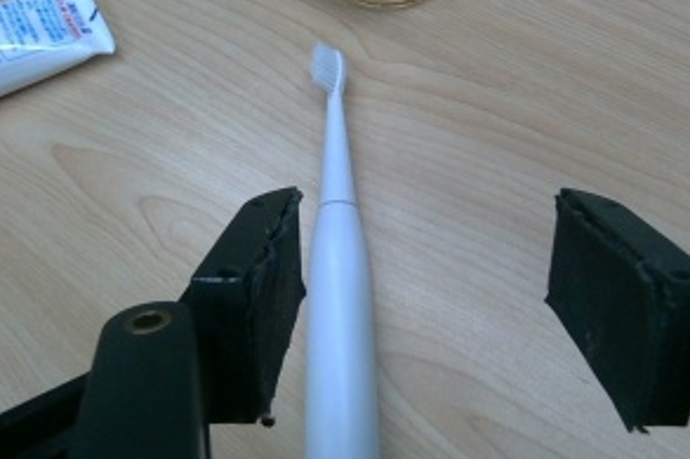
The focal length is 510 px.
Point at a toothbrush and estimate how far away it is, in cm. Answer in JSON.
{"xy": [345, 434], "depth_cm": 16.9}
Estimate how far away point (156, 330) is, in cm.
6.6
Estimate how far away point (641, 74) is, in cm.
24.1
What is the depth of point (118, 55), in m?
0.264
